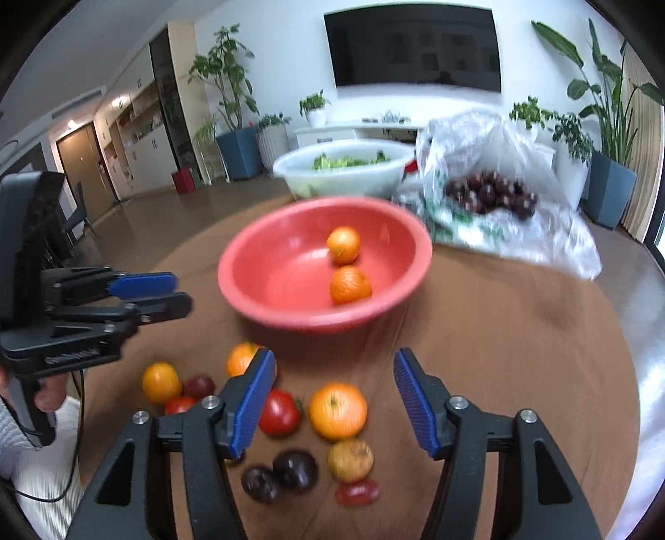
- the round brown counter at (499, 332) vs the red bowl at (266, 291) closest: the round brown counter
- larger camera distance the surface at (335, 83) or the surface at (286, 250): the surface at (335, 83)
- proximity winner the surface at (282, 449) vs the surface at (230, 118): the surface at (282, 449)
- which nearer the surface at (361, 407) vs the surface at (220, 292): the surface at (361, 407)
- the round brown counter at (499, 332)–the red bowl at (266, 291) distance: 23.4 cm
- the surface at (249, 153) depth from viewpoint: 217.8 cm
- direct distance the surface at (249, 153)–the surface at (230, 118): 45.2 cm
